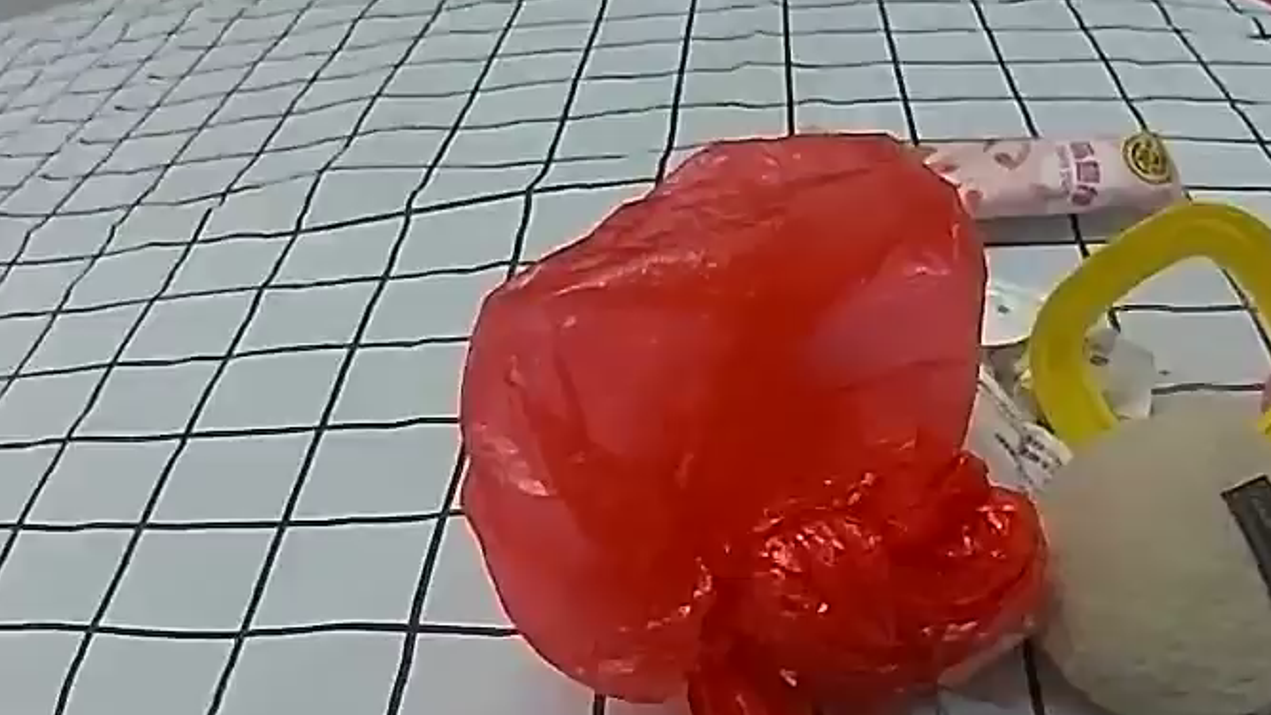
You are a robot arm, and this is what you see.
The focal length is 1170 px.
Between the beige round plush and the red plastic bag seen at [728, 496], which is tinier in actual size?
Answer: The beige round plush
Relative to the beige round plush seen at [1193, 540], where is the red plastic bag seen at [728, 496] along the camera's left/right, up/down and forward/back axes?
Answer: Left by 0.086 m / up by 0.009 m / back by 0.010 m
